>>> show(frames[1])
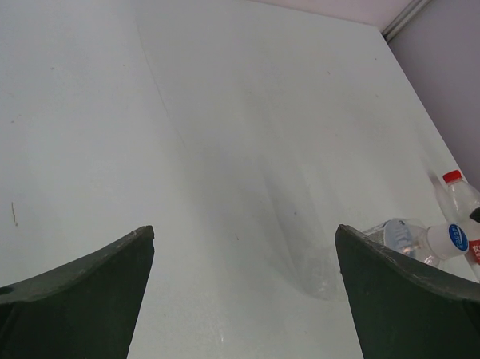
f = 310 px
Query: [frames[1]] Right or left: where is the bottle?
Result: right
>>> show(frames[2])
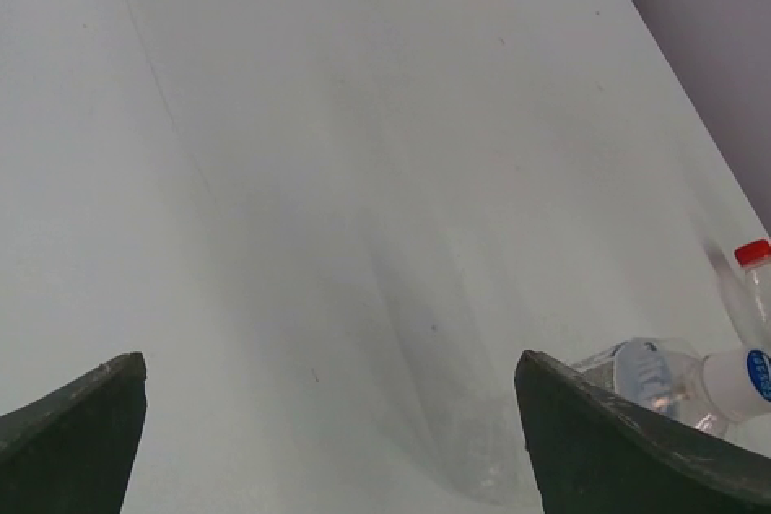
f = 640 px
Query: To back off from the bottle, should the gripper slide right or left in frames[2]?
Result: left
